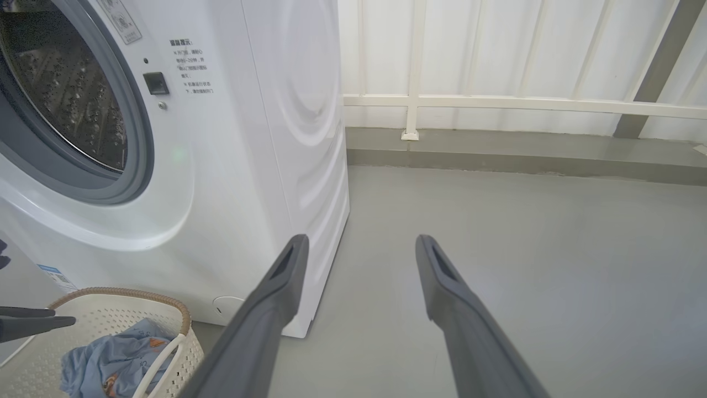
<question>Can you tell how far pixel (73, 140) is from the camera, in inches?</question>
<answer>It's roughly 17 inches from the lens.</answer>
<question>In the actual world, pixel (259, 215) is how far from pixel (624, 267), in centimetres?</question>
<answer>That's roughly 80 centimetres.</answer>
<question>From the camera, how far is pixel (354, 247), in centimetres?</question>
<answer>It's roughly 70 centimetres from the lens.</answer>
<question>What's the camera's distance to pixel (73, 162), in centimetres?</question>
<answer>Somewhere near 43 centimetres.</answer>
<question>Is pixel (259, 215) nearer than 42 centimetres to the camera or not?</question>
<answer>yes</answer>
